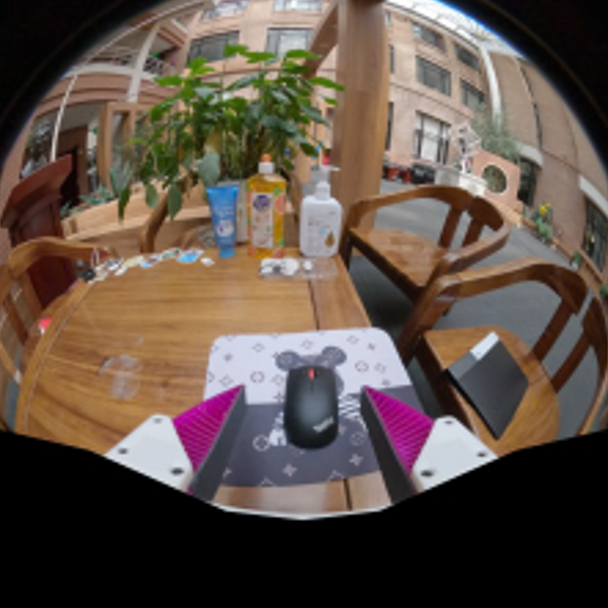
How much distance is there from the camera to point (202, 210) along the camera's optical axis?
4.699 feet

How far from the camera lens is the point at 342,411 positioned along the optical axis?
0.799 ft

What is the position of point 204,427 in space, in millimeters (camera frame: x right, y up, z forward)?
(-49, -62, 101)

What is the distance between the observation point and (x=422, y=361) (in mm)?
588

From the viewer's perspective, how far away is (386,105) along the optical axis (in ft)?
3.487

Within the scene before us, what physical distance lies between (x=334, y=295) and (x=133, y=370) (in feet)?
1.137

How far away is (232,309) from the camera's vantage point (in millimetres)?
377

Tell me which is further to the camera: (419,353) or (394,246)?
(394,246)

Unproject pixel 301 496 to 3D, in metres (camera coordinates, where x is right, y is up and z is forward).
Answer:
(-0.002, -0.178, 0.167)

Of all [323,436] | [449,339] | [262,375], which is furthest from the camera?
[449,339]

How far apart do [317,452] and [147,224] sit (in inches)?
37.32

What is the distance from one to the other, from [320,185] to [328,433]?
44.4 cm

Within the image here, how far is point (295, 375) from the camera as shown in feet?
0.846

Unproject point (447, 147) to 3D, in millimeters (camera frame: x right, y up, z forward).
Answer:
(4885, 5322, 5702)

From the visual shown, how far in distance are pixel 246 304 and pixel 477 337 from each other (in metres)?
0.654

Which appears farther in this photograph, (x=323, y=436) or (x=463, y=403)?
(x=463, y=403)

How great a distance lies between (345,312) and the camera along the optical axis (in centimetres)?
38.5

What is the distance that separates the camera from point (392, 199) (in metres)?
1.123

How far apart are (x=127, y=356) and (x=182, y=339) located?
0.312ft

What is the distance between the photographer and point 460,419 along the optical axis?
1.311 feet

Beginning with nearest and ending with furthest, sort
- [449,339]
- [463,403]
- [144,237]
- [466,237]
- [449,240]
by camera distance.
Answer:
[463,403], [449,339], [144,237], [466,237], [449,240]

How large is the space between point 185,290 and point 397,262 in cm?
78.3

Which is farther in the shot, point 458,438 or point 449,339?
point 449,339
